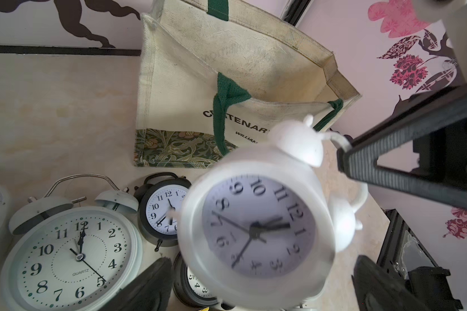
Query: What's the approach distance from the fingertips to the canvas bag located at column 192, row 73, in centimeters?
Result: 14.1 cm along the approach axis.
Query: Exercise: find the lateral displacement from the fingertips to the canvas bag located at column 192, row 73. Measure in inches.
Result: That's 2.6 in left.
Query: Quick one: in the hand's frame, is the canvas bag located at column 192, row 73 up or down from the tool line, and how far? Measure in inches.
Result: Move the gripper 3.0 in up.
